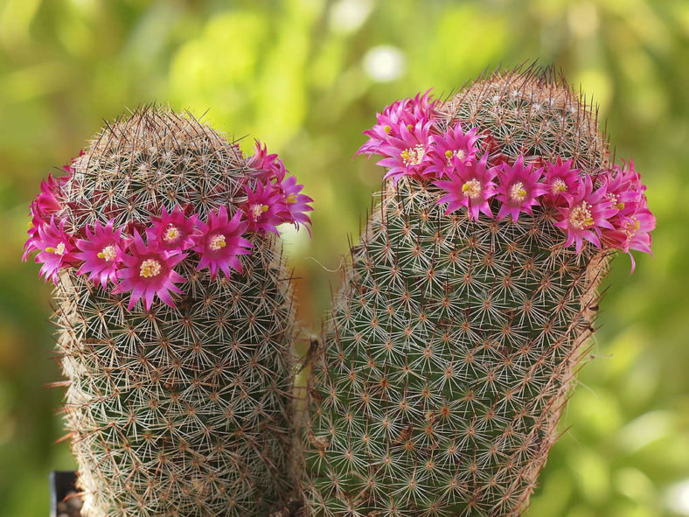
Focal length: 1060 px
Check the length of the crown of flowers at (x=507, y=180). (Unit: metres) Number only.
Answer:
0.073
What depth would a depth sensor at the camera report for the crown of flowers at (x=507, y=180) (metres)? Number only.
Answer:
0.252
